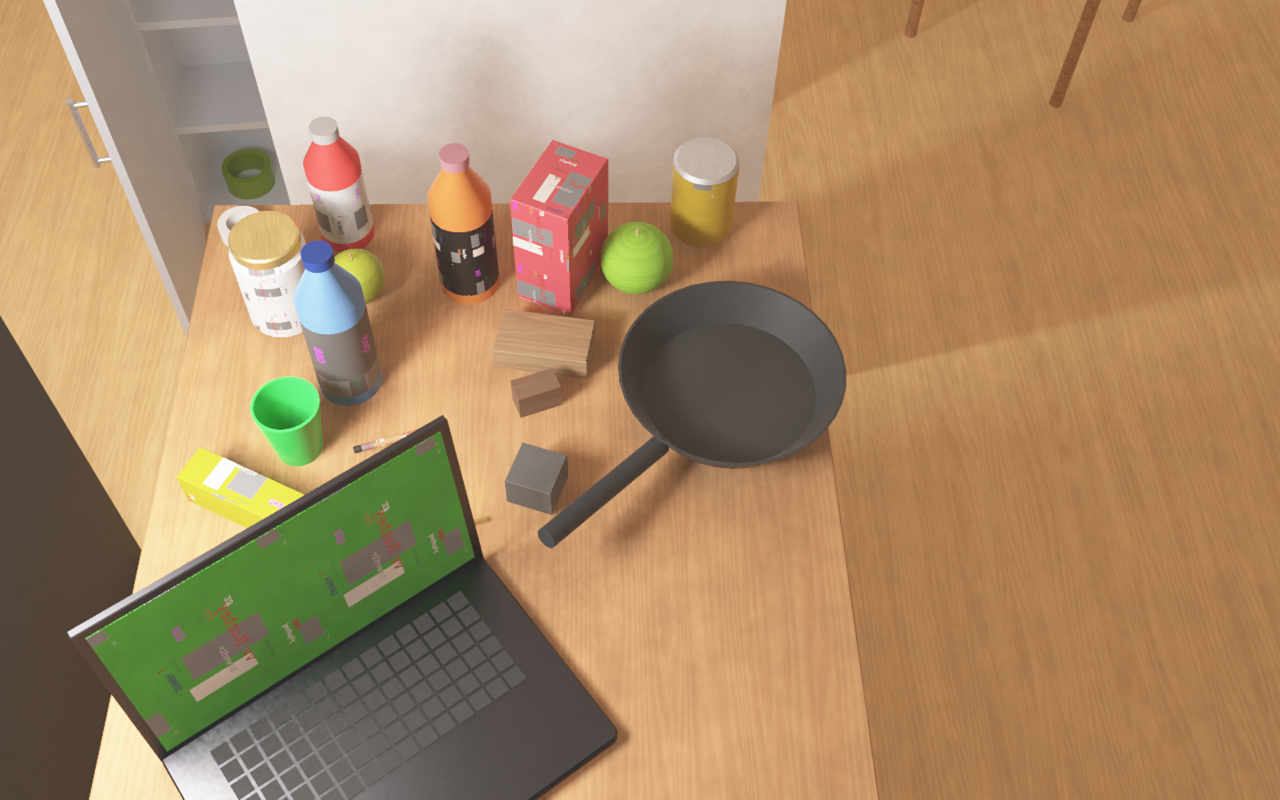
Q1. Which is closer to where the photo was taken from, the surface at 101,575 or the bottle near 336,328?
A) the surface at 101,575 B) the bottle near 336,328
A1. B

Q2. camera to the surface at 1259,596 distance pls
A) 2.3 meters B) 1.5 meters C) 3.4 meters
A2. A

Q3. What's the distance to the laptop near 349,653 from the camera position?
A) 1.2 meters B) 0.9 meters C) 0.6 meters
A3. A

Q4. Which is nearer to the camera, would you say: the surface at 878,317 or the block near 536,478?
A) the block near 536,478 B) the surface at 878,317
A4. A

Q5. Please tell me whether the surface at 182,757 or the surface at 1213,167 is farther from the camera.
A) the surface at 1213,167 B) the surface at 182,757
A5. A

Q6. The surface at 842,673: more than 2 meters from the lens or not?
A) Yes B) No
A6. B

